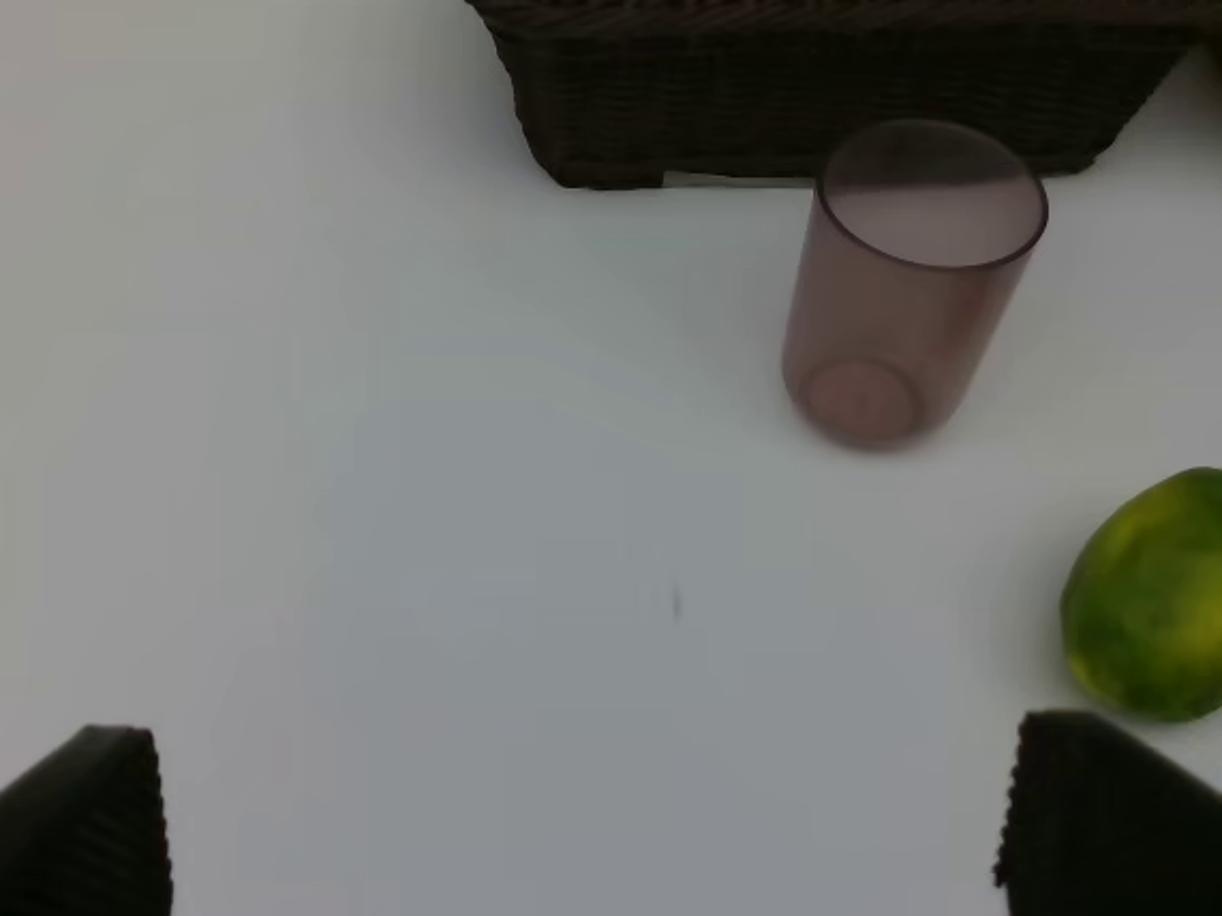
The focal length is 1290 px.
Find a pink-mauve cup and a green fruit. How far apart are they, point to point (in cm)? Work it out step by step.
Pink-mauve cup: pixel (906, 279), depth ≈ 37.1 cm
Green fruit: pixel (1152, 593), depth ≈ 34.5 cm
Offset across the image ≈ 10.4 cm
Depth offset = 37.1 - 34.5 = 2.6 cm
Distance = sqrt(offset across the image^2 + depth offset^2) = sqrt(10.4^2 + 2.6^2) = 10.7 cm
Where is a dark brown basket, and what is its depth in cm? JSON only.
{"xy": [752, 73], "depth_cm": 46.4}
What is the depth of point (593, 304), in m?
0.487
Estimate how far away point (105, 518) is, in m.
0.418
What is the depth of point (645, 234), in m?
0.513
